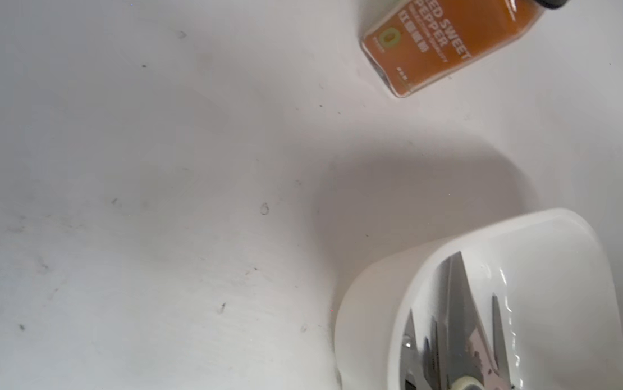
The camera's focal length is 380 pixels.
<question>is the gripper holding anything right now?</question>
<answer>no, there's no gripper in view and nothing looks held.</answer>
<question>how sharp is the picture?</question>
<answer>it's a bit soft and blurry, though the big letters on the label can still be read.</answer>
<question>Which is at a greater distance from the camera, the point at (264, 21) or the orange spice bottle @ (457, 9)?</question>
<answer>The point at (264, 21)</answer>
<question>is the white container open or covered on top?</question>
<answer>open on top</answer>
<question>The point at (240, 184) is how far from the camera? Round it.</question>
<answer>0.19 metres</answer>
